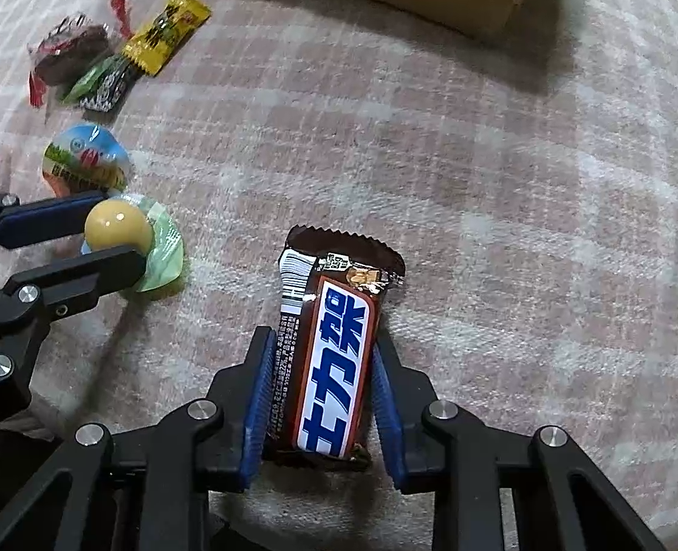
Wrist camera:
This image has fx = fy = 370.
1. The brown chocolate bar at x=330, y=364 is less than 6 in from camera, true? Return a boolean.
True
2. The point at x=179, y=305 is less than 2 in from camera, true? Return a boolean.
False
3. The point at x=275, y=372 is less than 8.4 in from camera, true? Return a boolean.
True
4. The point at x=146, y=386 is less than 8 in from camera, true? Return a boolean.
True
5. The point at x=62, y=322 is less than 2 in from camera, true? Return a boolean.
False
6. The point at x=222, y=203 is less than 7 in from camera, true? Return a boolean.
True
